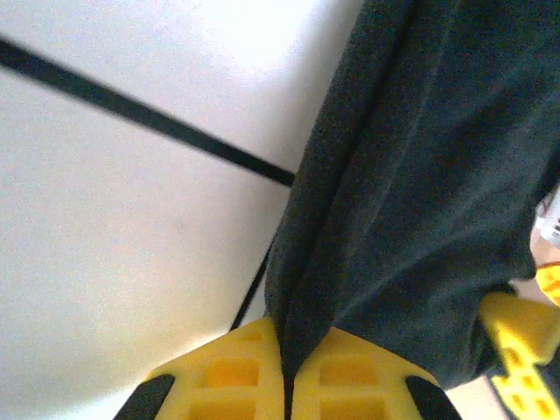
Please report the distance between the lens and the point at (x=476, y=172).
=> 127 mm
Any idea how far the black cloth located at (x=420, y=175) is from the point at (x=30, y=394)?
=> 120 mm
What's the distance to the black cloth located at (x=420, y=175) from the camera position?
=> 119 mm
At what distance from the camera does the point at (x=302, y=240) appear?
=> 78 mm
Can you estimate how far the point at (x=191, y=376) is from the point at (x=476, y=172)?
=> 118 mm
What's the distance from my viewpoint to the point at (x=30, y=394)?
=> 67 mm
